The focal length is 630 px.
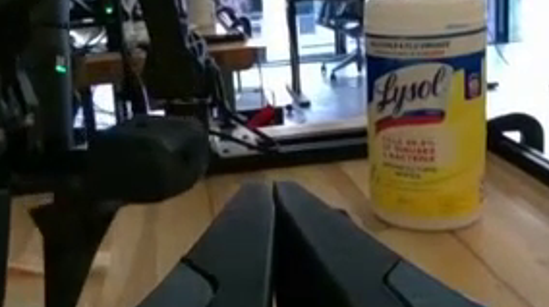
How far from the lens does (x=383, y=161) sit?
58.8 cm

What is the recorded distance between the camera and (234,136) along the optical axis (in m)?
0.81

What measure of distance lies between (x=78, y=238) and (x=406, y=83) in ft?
1.10

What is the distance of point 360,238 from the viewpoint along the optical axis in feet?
0.28

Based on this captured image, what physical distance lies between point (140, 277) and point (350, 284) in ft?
1.60

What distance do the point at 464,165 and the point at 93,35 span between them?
1389 mm

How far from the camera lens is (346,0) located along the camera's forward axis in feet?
13.02

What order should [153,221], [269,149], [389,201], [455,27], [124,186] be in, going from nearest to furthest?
[124,186], [455,27], [389,201], [153,221], [269,149]

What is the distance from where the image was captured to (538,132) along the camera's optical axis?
2.545ft

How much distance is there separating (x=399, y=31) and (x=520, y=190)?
0.24m

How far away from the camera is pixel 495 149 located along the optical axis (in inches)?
30.62

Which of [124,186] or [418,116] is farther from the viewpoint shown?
[418,116]

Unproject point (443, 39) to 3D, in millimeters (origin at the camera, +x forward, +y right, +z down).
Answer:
(531, 139, -96)

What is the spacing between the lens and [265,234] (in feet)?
0.28

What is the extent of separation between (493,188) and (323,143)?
210mm

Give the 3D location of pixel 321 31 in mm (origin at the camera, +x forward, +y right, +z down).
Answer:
(4146, 302, -806)

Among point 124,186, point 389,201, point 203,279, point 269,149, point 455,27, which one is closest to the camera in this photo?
point 203,279

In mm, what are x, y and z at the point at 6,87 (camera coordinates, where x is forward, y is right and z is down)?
(265, -117, -29)

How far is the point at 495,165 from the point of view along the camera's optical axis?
2.443 ft

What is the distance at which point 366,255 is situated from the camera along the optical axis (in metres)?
0.08

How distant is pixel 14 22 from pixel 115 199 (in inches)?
3.55

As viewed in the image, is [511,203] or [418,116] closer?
[418,116]

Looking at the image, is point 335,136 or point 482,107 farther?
point 335,136
